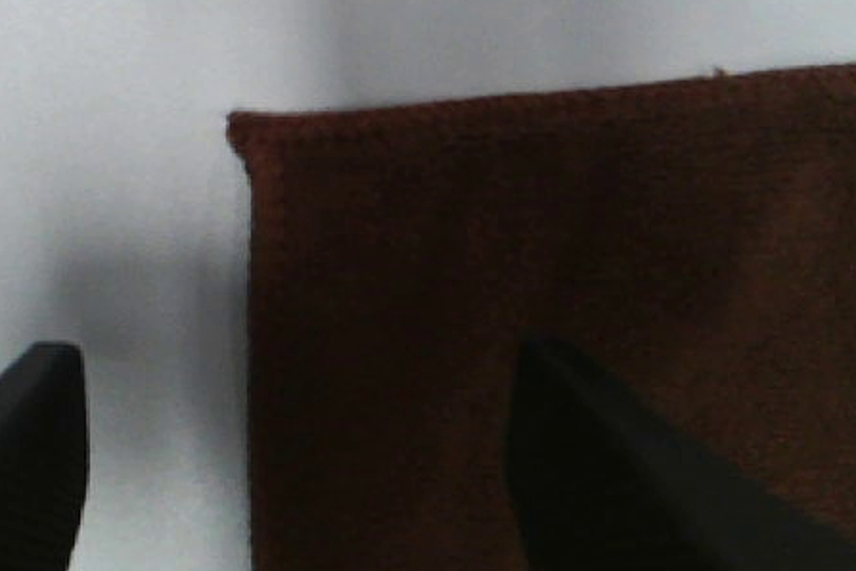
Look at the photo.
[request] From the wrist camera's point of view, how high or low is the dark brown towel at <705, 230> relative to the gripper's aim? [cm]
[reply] 1.3 up
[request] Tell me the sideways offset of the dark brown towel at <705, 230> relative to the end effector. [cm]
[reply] 6.1 to the right
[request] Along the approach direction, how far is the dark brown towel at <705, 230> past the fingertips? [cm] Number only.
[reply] 2.6
